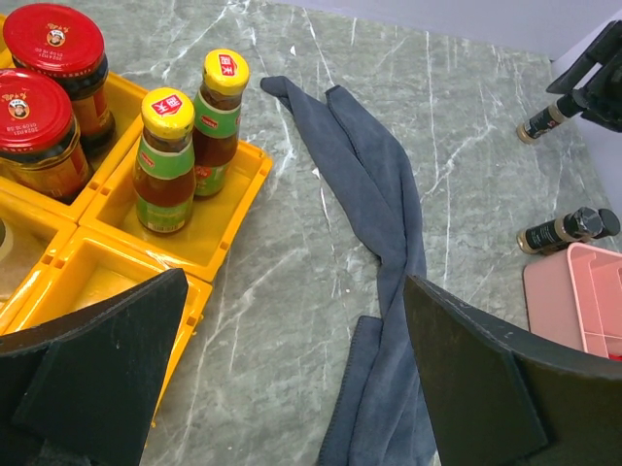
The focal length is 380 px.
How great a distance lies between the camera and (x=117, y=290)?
1.216ft

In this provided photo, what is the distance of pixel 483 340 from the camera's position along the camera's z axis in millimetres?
83

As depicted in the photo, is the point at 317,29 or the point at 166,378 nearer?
the point at 166,378

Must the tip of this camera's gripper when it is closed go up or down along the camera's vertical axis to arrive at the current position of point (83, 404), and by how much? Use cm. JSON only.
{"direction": "down", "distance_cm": 2.0}

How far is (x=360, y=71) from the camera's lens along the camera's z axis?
0.59 m

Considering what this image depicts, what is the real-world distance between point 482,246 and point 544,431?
21.43 inches

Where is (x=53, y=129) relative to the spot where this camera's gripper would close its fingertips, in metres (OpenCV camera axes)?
(-0.175, -0.093, 0.117)

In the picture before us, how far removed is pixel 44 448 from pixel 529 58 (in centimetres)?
95.5

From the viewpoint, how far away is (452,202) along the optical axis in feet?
1.86

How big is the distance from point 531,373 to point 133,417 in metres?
0.10

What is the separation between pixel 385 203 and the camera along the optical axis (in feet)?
1.63

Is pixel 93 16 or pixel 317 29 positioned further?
pixel 317 29

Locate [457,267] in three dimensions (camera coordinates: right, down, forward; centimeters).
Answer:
(20.7, 4.5, 53.2)

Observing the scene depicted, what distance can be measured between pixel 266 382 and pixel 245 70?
0.978 ft

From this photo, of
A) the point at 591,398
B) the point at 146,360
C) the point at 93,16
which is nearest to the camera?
the point at 591,398

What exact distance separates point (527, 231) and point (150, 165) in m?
0.55

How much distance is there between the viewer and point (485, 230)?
574 mm

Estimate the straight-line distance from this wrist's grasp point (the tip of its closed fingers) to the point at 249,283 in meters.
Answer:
0.28

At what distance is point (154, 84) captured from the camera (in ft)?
1.50

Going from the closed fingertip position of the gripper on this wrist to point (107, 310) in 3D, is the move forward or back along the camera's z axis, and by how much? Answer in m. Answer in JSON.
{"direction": "back", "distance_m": 0.050}

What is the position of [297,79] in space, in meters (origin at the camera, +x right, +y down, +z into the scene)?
(-0.017, -0.223, 0.539)

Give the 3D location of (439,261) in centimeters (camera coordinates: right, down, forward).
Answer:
(17.9, 3.6, 52.4)

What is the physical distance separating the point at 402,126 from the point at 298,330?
0.35m

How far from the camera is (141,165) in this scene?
28.6cm

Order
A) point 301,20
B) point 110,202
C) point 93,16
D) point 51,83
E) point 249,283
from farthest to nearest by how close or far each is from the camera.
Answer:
point 301,20 → point 93,16 → point 249,283 → point 110,202 → point 51,83

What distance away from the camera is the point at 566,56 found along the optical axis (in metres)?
0.81

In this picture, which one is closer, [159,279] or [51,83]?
[159,279]
